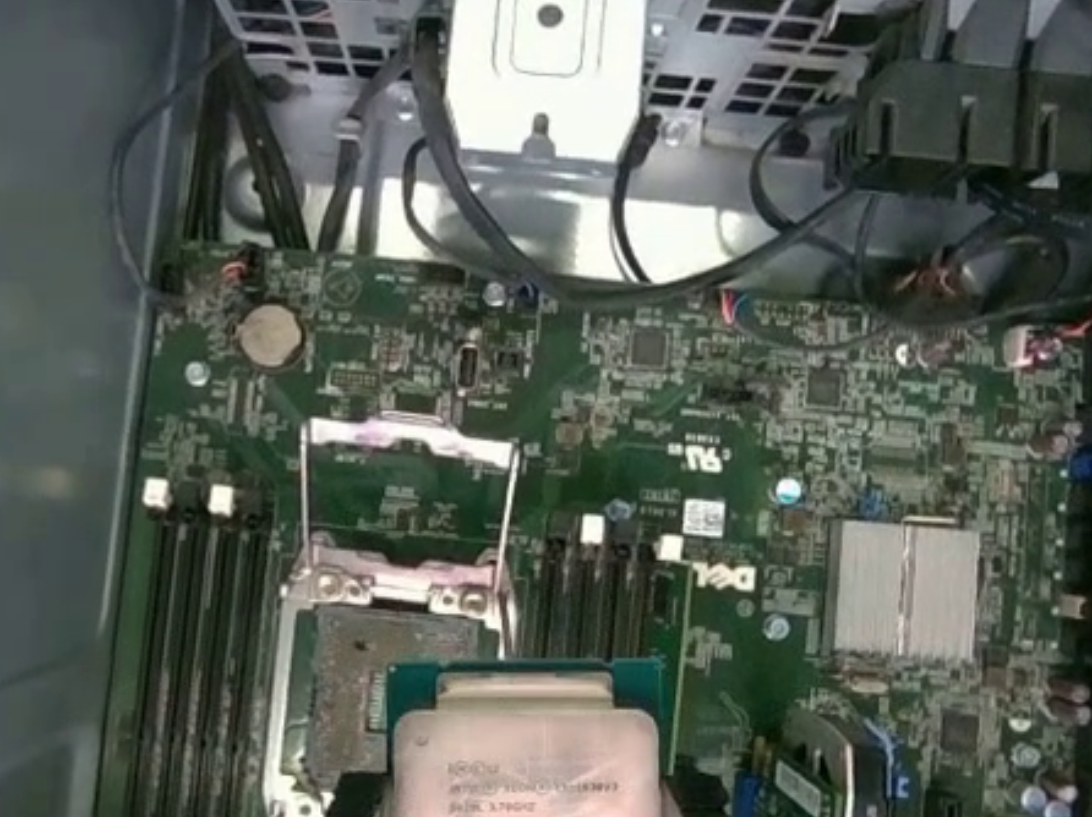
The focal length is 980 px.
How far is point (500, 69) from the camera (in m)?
0.241
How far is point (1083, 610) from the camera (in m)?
0.303
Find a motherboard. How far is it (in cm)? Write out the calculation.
Location: (796, 502)
Edge pixels: (120, 577), (1060, 600)
Apparent size = √((1060 − 120)² + (600 − 577)²) = 940 px
Physical size ≈ 30.3 cm
Distance = focal length × physical size ÷ apparent size = 980 × 30.3 ÷ 940 = 31.6 cm
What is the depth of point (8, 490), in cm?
23.8
